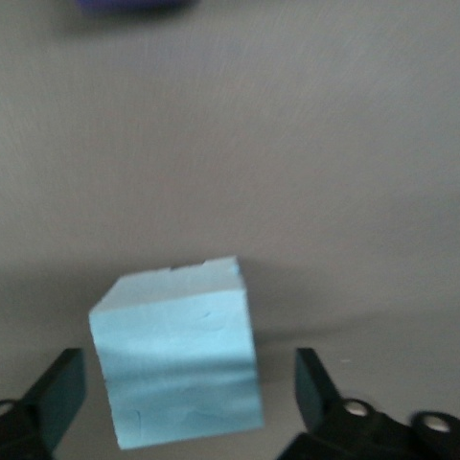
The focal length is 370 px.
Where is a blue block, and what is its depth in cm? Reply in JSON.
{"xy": [171, 330], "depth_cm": 13.3}
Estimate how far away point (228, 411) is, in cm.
13.7
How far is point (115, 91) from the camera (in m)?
0.187
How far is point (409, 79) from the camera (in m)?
0.188
